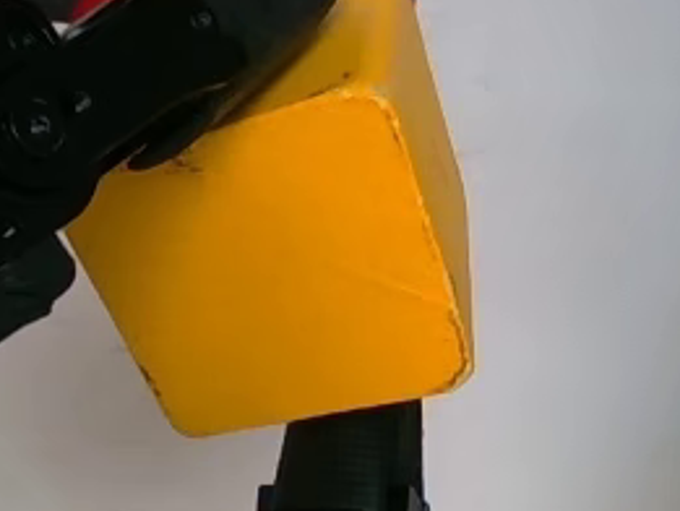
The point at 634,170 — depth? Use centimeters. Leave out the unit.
29.8

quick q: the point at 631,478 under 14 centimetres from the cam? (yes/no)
No

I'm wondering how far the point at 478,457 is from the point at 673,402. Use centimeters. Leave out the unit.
6.6

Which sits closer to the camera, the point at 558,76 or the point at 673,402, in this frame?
point at 558,76

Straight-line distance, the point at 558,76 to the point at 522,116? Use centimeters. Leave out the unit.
1.3

